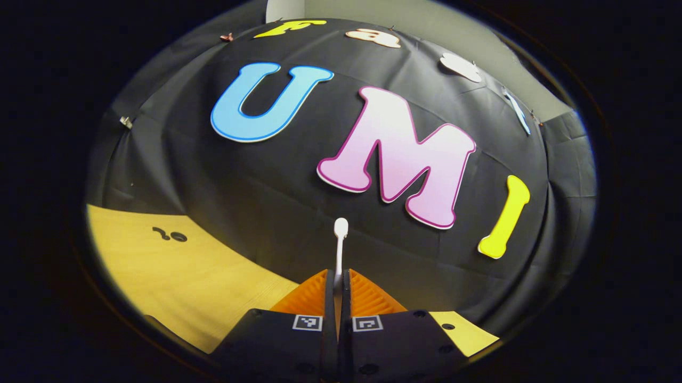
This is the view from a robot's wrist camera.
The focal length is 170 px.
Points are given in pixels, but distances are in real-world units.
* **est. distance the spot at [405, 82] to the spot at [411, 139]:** 22.3 centimeters
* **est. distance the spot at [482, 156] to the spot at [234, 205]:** 70.6 centimeters
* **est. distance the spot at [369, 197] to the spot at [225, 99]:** 51.4 centimeters
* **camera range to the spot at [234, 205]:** 36.5 centimeters
